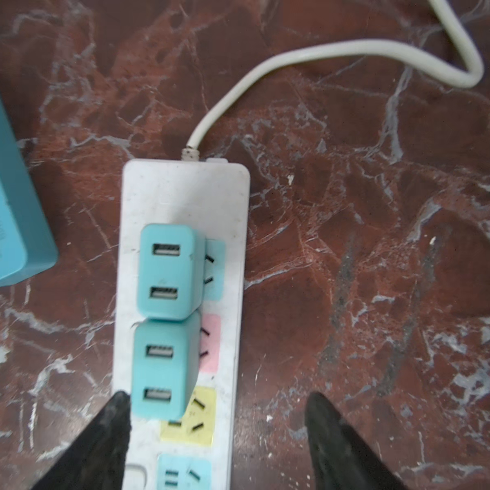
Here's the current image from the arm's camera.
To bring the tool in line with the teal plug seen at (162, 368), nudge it left.
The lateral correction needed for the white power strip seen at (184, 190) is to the left.
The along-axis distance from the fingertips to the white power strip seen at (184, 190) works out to 10 centimeters.
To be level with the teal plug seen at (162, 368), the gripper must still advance 3 centimeters.
